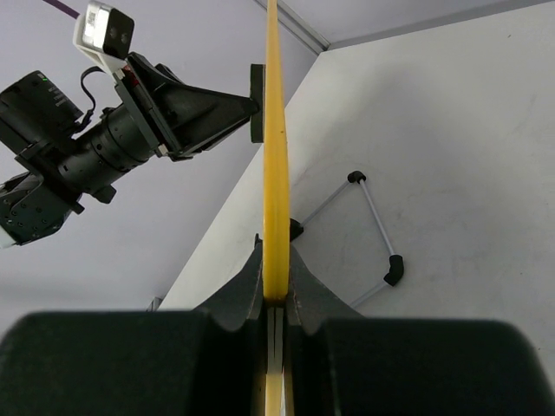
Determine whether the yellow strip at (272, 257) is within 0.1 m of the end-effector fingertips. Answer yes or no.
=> Yes.
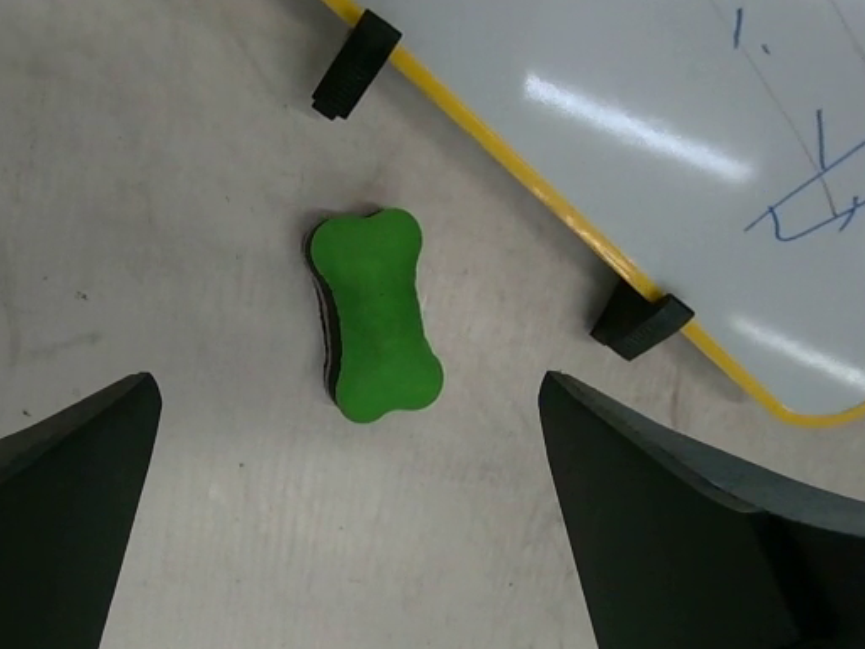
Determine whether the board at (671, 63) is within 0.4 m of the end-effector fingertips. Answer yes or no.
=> Yes.
